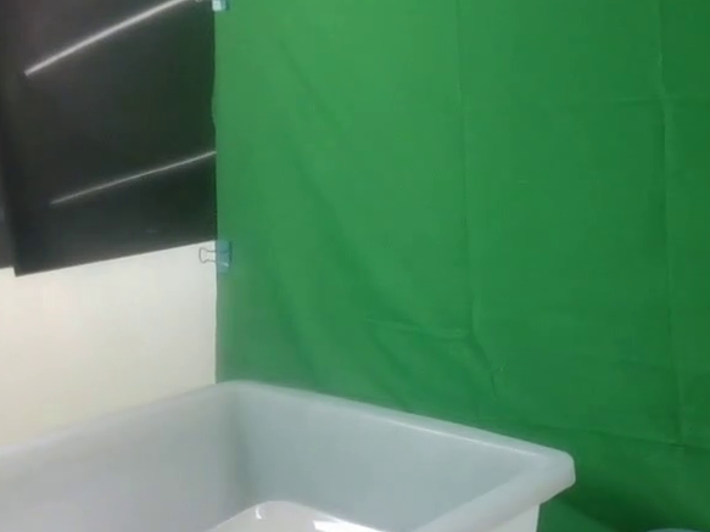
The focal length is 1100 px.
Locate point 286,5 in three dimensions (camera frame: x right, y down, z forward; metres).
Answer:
(-0.061, -0.236, 1.008)

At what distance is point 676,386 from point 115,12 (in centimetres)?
83.9

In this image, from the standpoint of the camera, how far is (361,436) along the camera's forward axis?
3.074 feet

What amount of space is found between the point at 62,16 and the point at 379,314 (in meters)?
0.66

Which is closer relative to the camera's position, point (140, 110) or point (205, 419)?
point (205, 419)

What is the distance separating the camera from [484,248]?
2.920 feet

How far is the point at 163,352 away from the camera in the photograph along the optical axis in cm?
146.6

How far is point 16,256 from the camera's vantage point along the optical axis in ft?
5.01

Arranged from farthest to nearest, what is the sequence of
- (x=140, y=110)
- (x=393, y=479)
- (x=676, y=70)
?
(x=140, y=110)
(x=393, y=479)
(x=676, y=70)

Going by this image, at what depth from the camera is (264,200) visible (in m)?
1.07

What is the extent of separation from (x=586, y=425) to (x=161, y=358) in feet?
2.47

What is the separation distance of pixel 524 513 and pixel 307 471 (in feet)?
0.97

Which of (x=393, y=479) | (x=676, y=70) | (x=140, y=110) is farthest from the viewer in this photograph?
(x=140, y=110)

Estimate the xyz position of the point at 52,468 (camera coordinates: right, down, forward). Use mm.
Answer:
(-238, 161, 942)

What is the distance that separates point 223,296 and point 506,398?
0.35m

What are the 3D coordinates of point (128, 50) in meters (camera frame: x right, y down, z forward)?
(-0.259, -0.251, 1.325)

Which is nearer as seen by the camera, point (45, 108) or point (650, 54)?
point (650, 54)

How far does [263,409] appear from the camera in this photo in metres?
1.02

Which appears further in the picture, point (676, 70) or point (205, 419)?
point (205, 419)

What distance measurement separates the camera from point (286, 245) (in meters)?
1.05

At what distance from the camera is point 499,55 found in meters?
0.85

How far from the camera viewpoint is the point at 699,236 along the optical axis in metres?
0.75

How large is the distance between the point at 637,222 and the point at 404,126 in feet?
0.77
